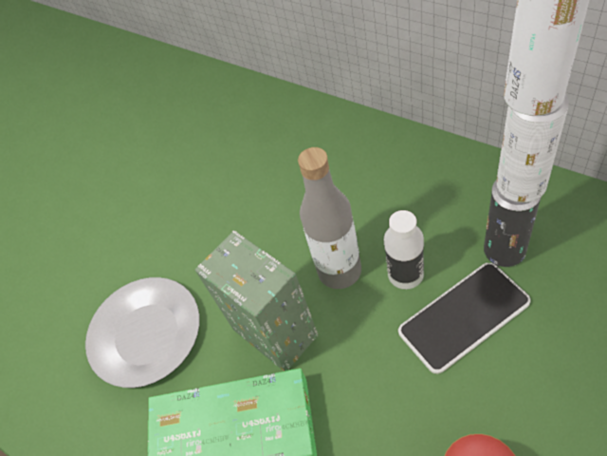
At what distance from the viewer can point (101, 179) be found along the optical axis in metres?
0.97

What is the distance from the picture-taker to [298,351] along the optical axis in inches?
28.85

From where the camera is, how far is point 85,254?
894 millimetres

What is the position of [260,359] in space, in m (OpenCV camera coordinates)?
(-0.054, 0.166, 0.752)

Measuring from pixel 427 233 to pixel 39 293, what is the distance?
564 mm

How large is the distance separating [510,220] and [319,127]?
1.252ft

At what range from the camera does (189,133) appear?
1.00 metres

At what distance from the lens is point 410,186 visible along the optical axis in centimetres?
86.2

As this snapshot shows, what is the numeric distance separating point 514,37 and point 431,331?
1.194 ft

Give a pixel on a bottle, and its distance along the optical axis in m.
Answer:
(404, 251), 0.700 m

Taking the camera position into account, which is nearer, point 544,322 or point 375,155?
point 544,322

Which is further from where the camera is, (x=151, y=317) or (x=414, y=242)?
(x=151, y=317)

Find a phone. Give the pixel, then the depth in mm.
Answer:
(463, 317), 729 mm

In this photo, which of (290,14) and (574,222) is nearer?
(574,222)

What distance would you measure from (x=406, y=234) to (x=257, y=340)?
0.21 meters

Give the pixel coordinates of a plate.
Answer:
[142,332]

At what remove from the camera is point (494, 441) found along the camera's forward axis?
23.48 inches

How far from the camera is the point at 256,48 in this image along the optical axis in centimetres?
100.7

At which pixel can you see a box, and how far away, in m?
[259, 299], 0.615 m

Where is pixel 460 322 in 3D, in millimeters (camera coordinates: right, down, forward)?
(191, 115, 726)

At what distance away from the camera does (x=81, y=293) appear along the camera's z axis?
85.6 centimetres
